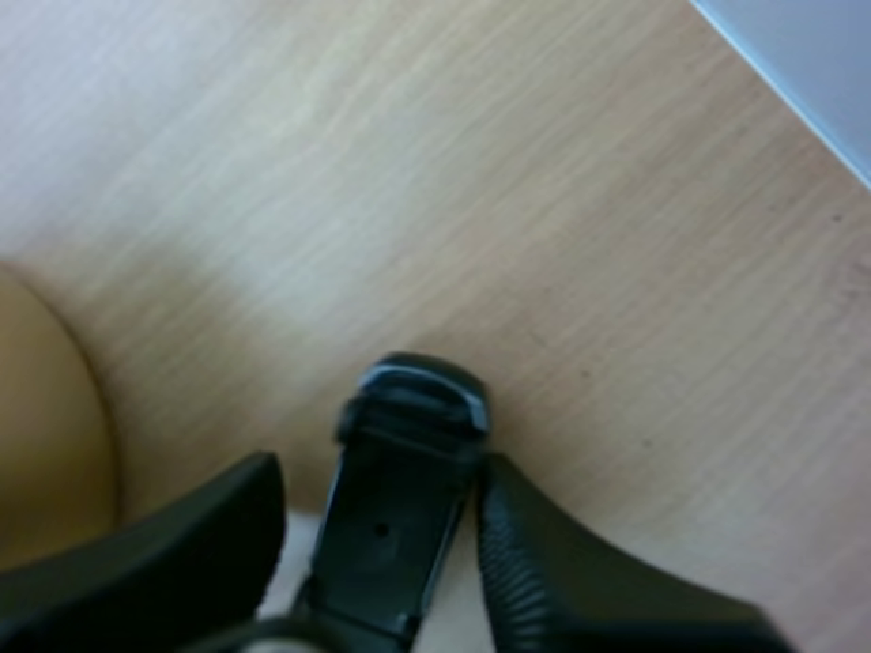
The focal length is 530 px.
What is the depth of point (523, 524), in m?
0.079
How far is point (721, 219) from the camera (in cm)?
11.6
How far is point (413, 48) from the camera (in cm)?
12.7
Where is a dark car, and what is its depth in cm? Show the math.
Position in the image: (402, 510)
Endpoints: (334, 481), (455, 527)
Apparent span = √((455 − 334)² + (527 − 481)²) = 129 px
Real span ≈ 2.6 cm
Depth = focal length × real span ÷ apparent span = 530 × 2.6 ÷ 129 = 10.7 cm
